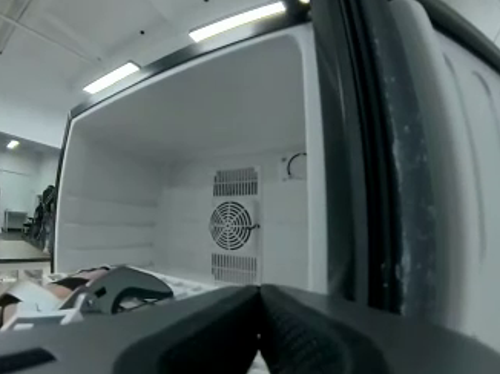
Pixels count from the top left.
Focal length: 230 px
<question>Any idea how wide the round fan grille seen at (232, 227) is? A rough figure will do.</question>
<answer>8 centimetres</answer>
<question>How far back from the lens is the round fan grille seen at (232, 227)? A rough figure will do.</question>
<answer>38 centimetres</answer>
